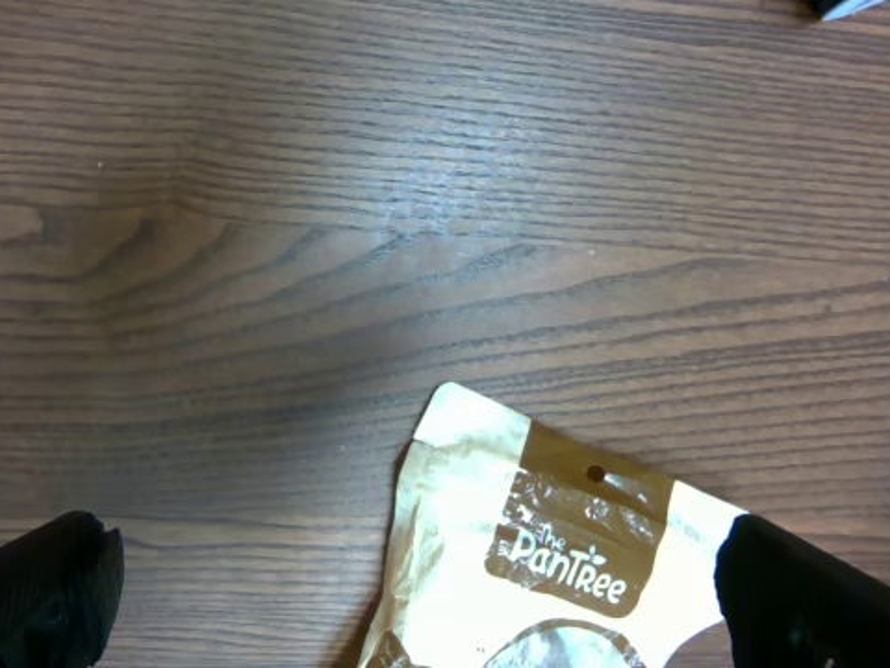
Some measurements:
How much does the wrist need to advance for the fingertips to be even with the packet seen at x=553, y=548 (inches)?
4.3 in along the approach axis.
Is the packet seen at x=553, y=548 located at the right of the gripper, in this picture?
Yes.
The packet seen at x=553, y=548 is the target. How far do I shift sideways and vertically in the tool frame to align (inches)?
Shift 2.5 in to the right and 4.4 in down.
